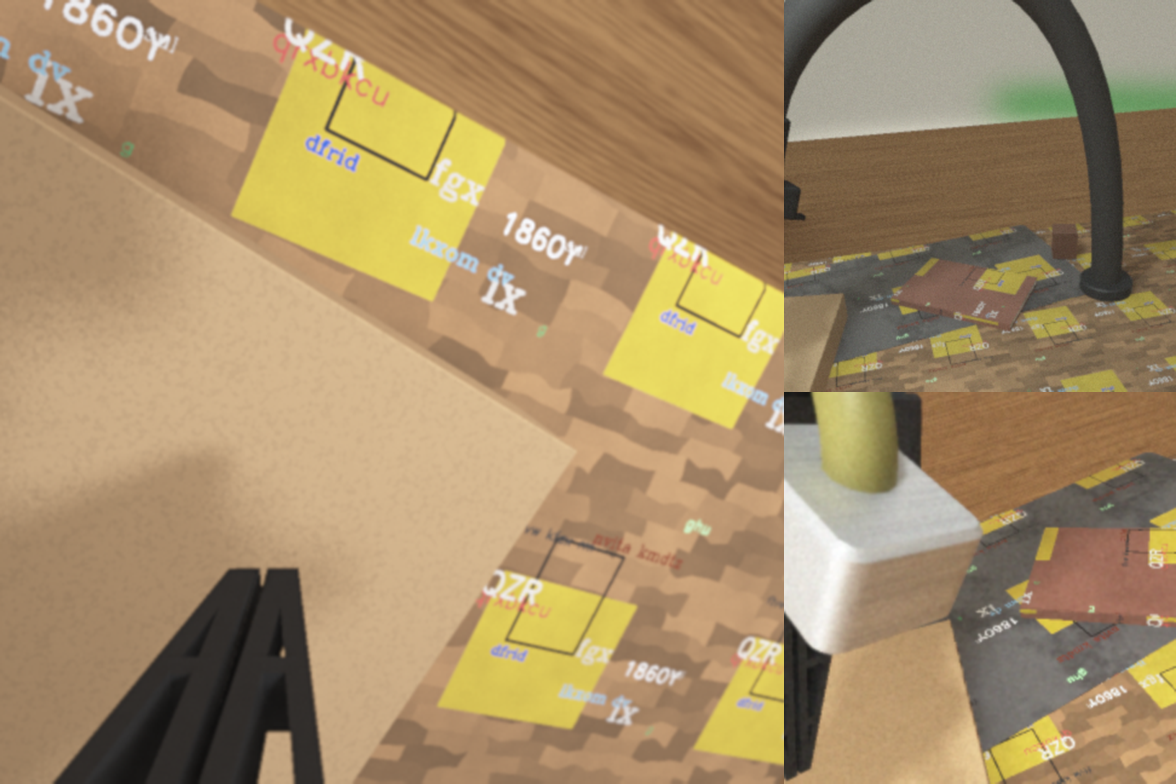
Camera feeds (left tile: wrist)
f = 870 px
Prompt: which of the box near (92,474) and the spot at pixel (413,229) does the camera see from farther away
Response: The spot at pixel (413,229)

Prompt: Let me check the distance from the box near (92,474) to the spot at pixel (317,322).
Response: 7.2 centimeters

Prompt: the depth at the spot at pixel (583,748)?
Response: 40.4 centimeters

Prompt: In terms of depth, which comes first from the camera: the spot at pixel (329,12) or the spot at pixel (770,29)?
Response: The spot at pixel (329,12)

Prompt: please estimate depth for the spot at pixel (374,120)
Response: 27.6 centimeters

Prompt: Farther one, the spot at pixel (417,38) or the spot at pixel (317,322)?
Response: The spot at pixel (417,38)

